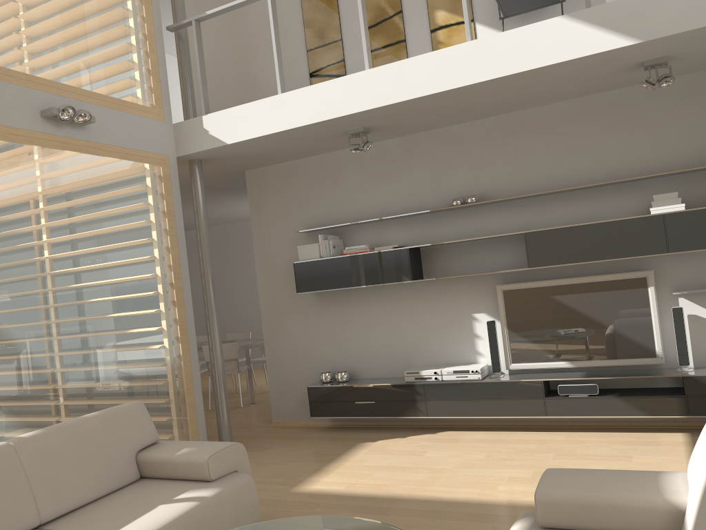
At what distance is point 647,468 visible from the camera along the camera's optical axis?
3973 millimetres

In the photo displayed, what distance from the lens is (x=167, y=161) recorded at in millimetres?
5368

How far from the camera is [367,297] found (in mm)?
5912

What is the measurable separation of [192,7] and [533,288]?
15.6 ft

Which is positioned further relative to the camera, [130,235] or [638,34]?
[130,235]

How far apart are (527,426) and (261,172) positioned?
3.59 meters

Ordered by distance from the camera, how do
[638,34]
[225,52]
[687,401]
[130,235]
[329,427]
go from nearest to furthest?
[638,34], [687,401], [130,235], [329,427], [225,52]

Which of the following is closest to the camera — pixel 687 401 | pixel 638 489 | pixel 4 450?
pixel 638 489

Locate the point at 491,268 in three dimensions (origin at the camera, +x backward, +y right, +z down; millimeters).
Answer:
(-5375, 1221, 27)

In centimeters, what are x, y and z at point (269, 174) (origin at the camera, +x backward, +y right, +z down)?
(-635, -86, -94)

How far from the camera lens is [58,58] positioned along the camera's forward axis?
4.47 meters

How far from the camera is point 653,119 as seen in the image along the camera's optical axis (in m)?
4.78

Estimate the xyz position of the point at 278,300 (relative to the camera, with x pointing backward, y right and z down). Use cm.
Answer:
(-636, -77, 37)

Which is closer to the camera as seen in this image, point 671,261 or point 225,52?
point 671,261

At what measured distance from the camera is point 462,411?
522cm

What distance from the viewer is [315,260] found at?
19.1ft

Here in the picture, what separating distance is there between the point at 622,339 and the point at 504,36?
98.6 inches

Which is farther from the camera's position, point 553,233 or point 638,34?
point 553,233

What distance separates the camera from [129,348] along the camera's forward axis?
187 inches

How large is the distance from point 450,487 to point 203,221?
3.19 m

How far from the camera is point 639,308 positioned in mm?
4790

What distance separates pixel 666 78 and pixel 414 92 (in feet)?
5.65

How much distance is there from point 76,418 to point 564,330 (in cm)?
368
